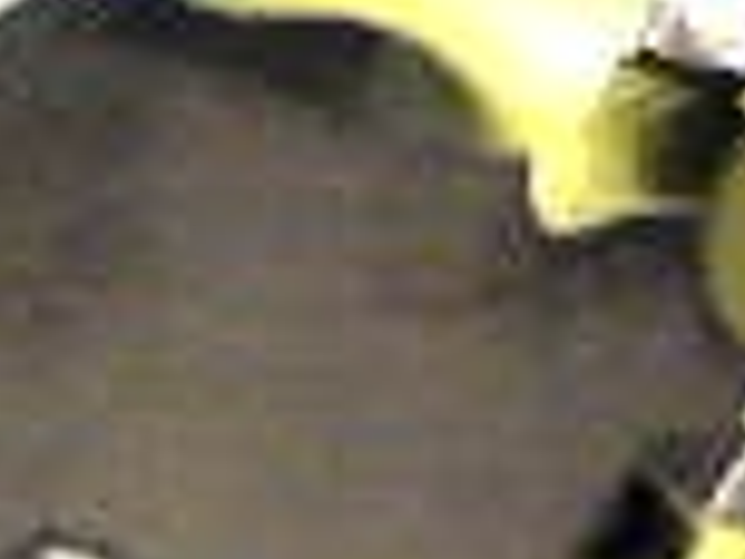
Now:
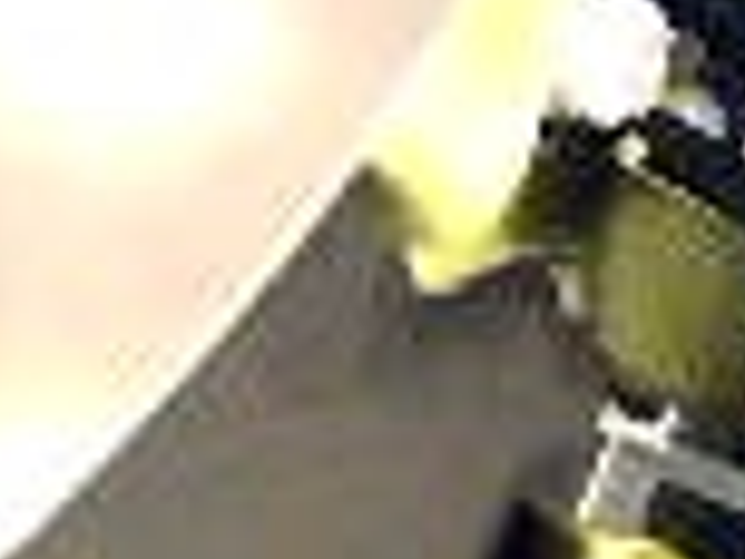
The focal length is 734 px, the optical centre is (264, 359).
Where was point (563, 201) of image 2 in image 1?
[699, 156]
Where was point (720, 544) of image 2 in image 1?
out of view
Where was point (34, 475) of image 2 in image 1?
out of view
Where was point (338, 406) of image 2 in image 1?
[444, 330]
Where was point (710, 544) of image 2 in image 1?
out of view
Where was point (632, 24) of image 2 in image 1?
out of view
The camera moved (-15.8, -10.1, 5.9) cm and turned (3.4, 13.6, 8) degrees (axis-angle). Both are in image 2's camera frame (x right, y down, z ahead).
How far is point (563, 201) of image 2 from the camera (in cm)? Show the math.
Match in image 1: (699, 156)
Lens distortion: too large to triangulate
Depth: about 169.7 cm
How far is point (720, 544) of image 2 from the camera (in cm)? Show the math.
Match in image 1: out of view, so can't triangulate
Depth: about 468.8 cm
